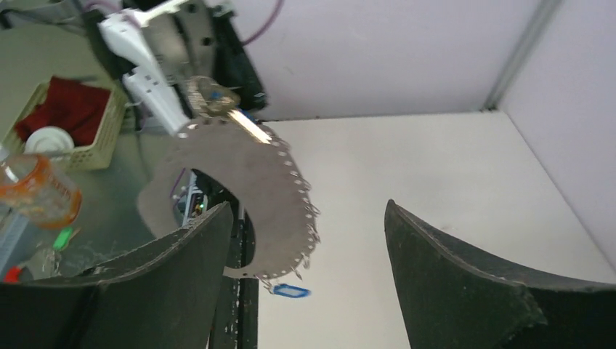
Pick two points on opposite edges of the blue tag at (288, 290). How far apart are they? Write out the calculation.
Physical size ≈ 6.6 cm
Edges: (274, 287), (308, 295)
Size in pixels = √((308 − 274)² + (295 − 287)²) = 35 px
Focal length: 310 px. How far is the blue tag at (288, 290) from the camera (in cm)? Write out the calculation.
Distance from the camera = focal length × physical size ÷ size in pixels = 310 × 6.6 ÷ 35 = 58.5 cm
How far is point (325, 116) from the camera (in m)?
0.95
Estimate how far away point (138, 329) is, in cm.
6.7
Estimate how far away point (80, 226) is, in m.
0.66
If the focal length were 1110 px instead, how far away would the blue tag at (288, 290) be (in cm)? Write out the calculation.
Distance from the camera = focal length × physical size ÷ size in pixels = 1110 × 6.6 ÷ 35 = 209.3 cm
